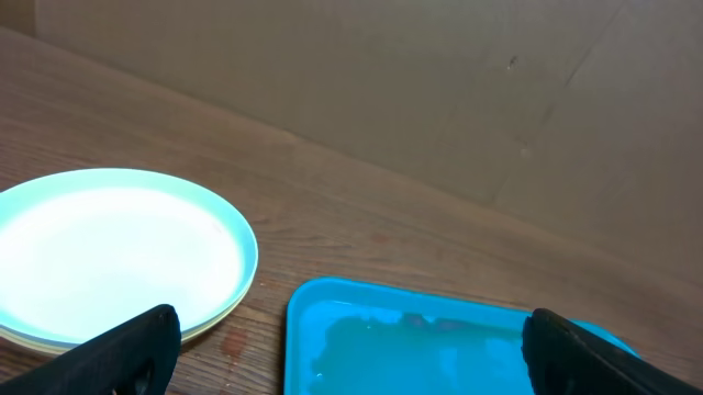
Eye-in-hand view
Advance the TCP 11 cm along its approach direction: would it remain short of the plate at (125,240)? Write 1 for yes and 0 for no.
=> 1
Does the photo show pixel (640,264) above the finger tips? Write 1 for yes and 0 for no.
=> 1
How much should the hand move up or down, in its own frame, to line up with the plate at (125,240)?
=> down 8.5 cm
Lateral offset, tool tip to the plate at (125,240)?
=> left 18.5 cm
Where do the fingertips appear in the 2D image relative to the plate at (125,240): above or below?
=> below
